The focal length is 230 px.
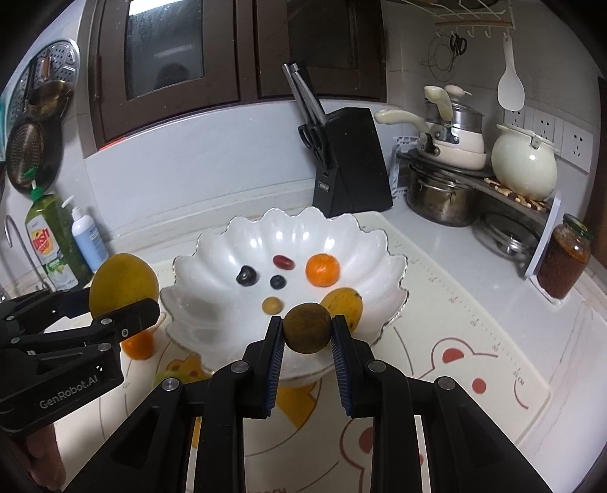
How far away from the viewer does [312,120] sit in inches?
15.05

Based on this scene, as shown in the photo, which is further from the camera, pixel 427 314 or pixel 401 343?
pixel 427 314

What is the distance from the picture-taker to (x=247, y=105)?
1.275 feet

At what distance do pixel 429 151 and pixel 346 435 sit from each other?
51.7 centimetres

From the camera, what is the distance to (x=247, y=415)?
6.2cm

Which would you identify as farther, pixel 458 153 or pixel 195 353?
pixel 458 153

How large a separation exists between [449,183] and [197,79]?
1.924 ft

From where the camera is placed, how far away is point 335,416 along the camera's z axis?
183 mm

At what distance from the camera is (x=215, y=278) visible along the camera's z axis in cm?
31.6

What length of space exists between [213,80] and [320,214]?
0.395 m

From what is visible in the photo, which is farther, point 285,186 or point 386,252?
point 285,186

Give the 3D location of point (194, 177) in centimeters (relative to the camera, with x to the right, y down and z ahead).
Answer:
(-23.4, -17.5, 42.6)

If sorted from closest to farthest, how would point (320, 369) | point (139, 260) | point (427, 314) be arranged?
1. point (139, 260)
2. point (320, 369)
3. point (427, 314)

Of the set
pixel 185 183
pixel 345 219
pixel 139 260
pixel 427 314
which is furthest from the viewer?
pixel 185 183

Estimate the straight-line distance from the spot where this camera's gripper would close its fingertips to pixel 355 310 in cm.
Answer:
11.9

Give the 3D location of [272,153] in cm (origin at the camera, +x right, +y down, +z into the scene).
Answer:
(-7.3, -23.1, 46.2)

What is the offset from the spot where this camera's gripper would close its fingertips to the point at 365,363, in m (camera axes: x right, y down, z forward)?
(0.021, 0.002, -0.050)

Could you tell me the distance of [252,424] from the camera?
17.7 cm

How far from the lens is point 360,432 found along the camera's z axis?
16.7 centimetres

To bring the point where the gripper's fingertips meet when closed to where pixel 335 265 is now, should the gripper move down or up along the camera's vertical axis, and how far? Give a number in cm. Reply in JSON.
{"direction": "up", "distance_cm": 3.0}

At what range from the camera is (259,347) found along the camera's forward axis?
9.1 centimetres

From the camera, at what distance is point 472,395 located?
0.172 metres

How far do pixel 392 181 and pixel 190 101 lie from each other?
518mm

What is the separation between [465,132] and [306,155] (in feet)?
1.180

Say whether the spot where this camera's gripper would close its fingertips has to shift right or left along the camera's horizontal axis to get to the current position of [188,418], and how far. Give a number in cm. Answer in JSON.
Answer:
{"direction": "left", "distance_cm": 4.1}

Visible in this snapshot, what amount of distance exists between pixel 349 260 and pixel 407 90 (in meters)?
0.514

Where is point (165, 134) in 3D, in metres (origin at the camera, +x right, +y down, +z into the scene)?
(-0.280, -0.251, 0.350)
